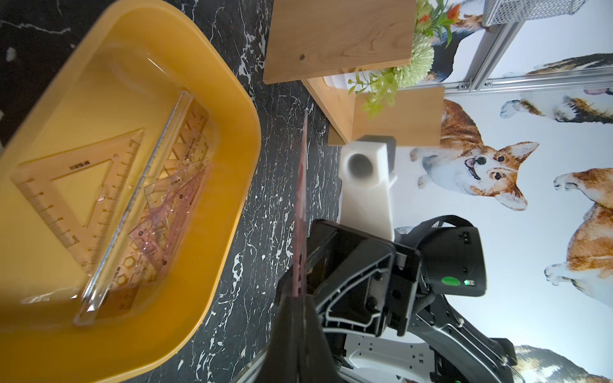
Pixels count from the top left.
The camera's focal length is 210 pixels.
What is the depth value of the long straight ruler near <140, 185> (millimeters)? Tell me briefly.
I'd say 197 mm.

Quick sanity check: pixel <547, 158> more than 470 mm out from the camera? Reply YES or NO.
YES

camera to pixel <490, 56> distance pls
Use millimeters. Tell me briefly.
I'd estimate 581 mm.

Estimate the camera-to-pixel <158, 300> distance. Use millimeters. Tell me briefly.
That's 215 mm.

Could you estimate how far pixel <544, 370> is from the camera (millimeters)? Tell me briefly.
605 mm from the camera.

